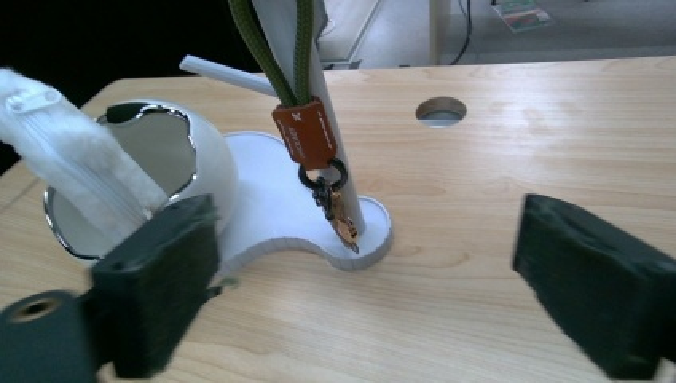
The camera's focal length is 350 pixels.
### The tan leather tag at 302,122 less wide than 60 mm?
yes

### Tell me the distance between the camera and the white stand at 278,222. [mm]
285 mm

